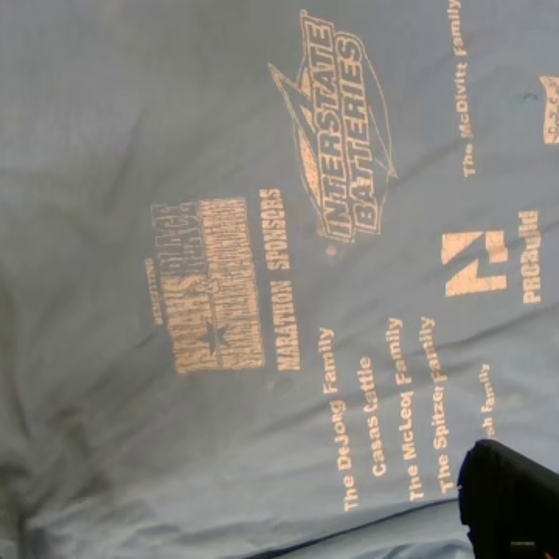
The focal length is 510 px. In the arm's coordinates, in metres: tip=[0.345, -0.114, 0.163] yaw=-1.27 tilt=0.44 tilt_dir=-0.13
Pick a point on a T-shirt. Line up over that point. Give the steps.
T-shirt: at (292, 239)
Where the gripper would land: (165, 330)
Error right in the image: about 0.063 m
Error up in the image: about 0.045 m
Image right, in the arm's axes = (cos(yaw), sin(yaw)) = (cos(-1.27), sin(-1.27)) = (0.296, -0.955)
Image up, in the arm's axes = (-sin(yaw), cos(yaw)) = (0.955, 0.296)
Move = error right * image right + error up * image up = 0.063 * (0.296, -0.955) + 0.045 * (0.955, 0.296) = (0.062, -0.047) m
Target = tip + move = (0.345, -0.114) + (0.062, -0.047) = (0.407, -0.161) m
Length of the move = sqrt(0.062^2 + (-0.047)^2) = 0.078 m
Lined up before moving (within 0.02 m)? 0.078 >= 0.02, so no
